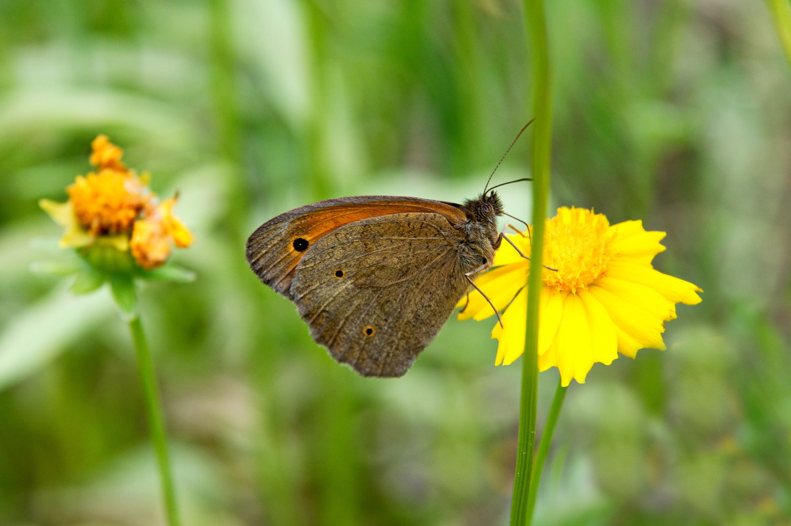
the butterfly at pixel (376, 270) distance from the spot at pixel (513, 344) = 4 cm.
the orange flower at pixel (117, 211) camera range = 13 cm.
the butterfly at pixel (376, 270) distance from viewpoint = 14 cm.
front-most of the spot at pixel (381, 310), the spot at pixel (513, 344) = The spot at pixel (513, 344).
Euclidean the yellow flower at pixel (582, 292)–the orange flower at pixel (117, 211) = 6 cm.
viewer distance to the yellow flower at pixel (582, 292) = 11 cm.
